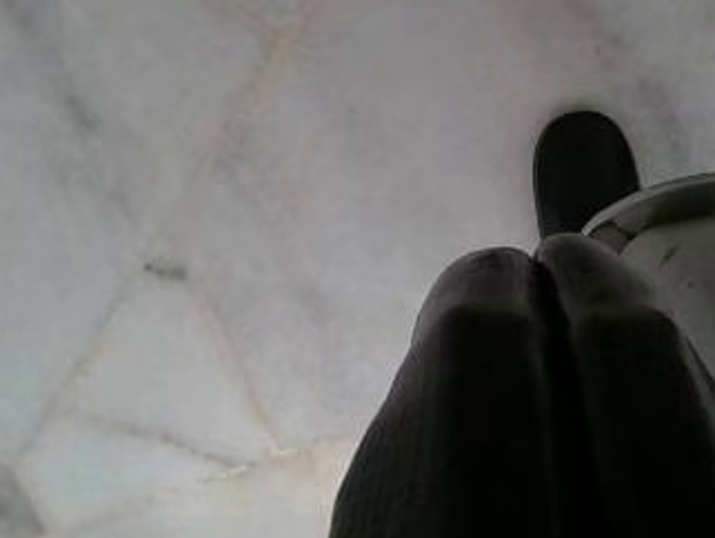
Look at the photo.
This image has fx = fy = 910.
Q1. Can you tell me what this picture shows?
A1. It shows a pale, veined stone floor seen from above, with dark gripper parts at the lower right, a dark rounded shape beyond them and part of a pale, round-edged object beside them.

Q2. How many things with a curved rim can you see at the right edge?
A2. There is one.

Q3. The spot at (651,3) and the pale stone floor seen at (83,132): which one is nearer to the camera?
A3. the spot at (651,3)

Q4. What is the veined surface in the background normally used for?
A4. Walking and standing on

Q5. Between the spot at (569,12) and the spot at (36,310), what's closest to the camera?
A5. the spot at (569,12)

